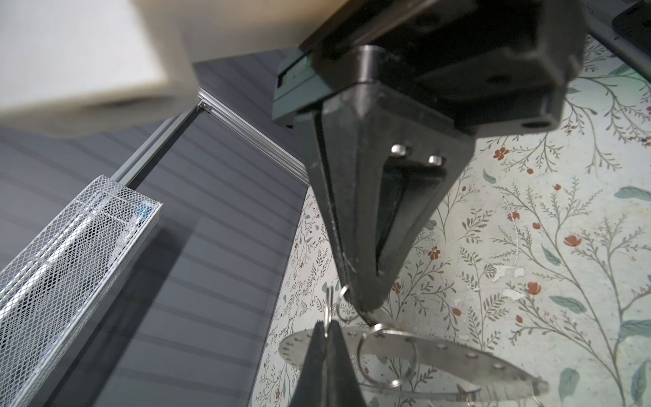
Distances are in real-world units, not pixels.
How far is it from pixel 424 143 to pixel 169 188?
2.204 ft

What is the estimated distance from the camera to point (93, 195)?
0.411 meters

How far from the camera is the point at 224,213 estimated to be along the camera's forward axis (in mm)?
660

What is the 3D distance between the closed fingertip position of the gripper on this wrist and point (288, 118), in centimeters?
8.8

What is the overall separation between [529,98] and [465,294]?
270mm

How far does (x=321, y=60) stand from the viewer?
79 mm

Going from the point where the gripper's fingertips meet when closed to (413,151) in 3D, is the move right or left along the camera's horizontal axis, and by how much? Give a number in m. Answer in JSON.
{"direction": "right", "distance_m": 0.031}

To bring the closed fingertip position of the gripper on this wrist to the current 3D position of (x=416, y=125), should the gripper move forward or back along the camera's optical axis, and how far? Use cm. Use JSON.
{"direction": "back", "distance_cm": 2.1}

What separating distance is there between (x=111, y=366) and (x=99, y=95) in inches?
24.02

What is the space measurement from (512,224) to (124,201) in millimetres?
626

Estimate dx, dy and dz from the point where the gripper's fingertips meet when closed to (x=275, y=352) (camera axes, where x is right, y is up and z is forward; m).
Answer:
(-0.114, -0.267, 0.427)

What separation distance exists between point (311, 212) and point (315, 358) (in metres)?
0.661

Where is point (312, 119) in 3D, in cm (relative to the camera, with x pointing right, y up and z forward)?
(-0.5, 2.8, 8.2)

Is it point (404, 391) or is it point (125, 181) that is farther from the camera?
point (125, 181)

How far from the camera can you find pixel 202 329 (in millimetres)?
535

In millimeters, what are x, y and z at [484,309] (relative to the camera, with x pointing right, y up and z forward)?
(177, -110, 254)

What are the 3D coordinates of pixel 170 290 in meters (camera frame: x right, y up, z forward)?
(-0.354, -0.186, 0.521)

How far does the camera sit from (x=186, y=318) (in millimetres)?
522

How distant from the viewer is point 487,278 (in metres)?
0.267

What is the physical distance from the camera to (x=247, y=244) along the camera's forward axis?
2.211ft

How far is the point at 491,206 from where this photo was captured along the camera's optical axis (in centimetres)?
30.2

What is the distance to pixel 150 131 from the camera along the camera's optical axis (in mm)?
602

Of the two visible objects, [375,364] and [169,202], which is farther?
[169,202]

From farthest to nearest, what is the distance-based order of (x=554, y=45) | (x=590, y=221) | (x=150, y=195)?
(x=150, y=195) → (x=590, y=221) → (x=554, y=45)

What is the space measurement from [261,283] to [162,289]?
0.236m

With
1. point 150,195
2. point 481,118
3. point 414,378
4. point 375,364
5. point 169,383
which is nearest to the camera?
point 481,118

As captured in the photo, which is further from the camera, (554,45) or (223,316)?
(223,316)
